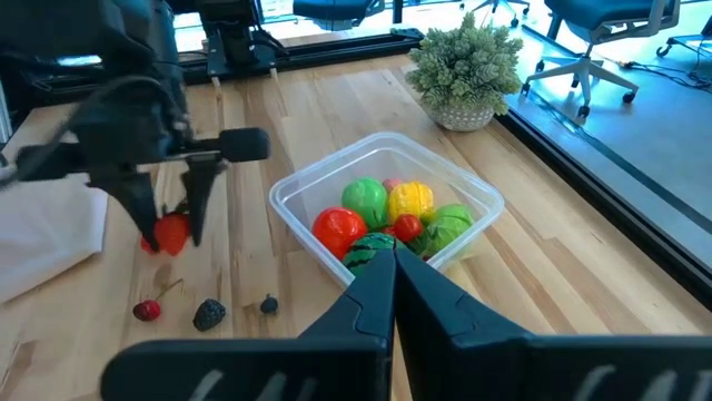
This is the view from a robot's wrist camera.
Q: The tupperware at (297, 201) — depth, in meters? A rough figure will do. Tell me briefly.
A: Approximately 0.4 metres.
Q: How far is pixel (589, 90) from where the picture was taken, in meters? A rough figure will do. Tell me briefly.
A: 2.5 metres, roughly.
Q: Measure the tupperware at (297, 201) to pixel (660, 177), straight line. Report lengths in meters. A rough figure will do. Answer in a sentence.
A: They're about 2.3 metres apart.
